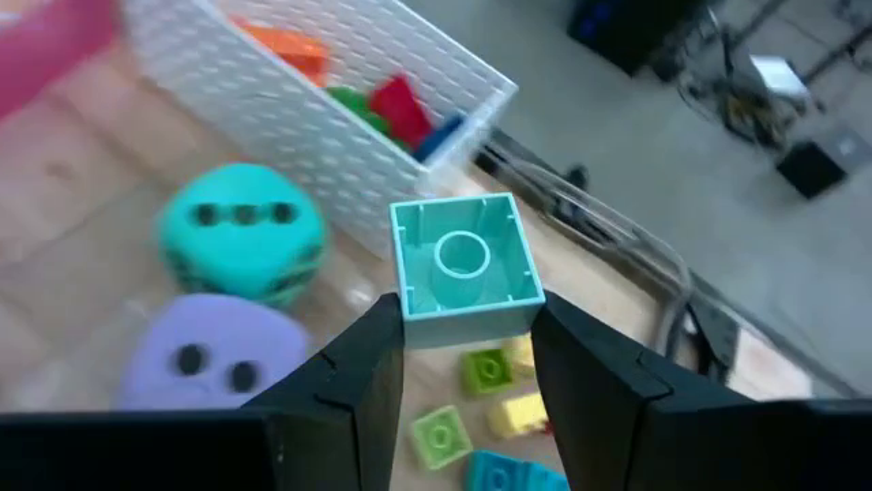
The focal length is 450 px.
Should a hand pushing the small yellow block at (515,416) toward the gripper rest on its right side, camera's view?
yes

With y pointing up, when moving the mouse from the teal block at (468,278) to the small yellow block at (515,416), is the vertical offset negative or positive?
negative

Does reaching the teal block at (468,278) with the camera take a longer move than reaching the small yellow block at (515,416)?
no

